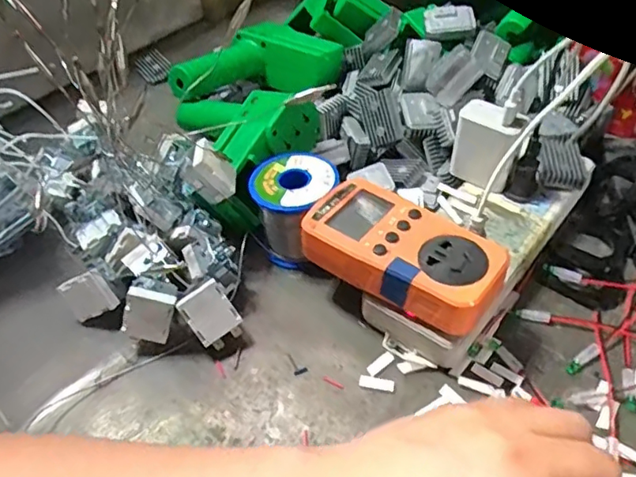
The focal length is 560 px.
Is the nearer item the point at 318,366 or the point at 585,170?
the point at 318,366

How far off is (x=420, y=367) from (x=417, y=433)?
0.511 feet

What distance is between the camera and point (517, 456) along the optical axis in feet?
0.636

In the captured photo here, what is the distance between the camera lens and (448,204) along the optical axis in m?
0.427

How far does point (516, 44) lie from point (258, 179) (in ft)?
0.898

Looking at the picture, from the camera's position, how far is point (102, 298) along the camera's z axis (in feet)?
1.294

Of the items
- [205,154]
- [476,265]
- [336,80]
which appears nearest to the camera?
[476,265]

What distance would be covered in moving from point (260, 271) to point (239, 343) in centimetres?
6.7

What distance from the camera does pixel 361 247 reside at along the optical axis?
0.352 meters

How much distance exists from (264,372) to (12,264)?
236mm

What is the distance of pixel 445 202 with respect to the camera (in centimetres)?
42.9

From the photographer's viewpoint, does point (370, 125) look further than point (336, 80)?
No

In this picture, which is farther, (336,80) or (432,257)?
(336,80)

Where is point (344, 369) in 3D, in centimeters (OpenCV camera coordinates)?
(1.8, 8.6, 37.0)

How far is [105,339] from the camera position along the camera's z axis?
1.310ft

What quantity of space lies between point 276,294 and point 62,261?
0.174 metres

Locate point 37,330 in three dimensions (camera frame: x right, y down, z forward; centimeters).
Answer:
(-20.4, 6.7, 40.8)

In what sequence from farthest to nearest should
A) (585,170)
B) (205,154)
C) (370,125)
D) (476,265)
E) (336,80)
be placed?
1. (336,80)
2. (370,125)
3. (585,170)
4. (205,154)
5. (476,265)

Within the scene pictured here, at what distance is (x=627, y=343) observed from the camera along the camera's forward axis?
368 millimetres

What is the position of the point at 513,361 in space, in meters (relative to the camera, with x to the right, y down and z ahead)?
(0.127, 0.080, 0.364)

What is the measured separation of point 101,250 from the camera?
425mm

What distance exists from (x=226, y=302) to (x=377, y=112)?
0.223m

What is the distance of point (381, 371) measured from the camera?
36.4 cm
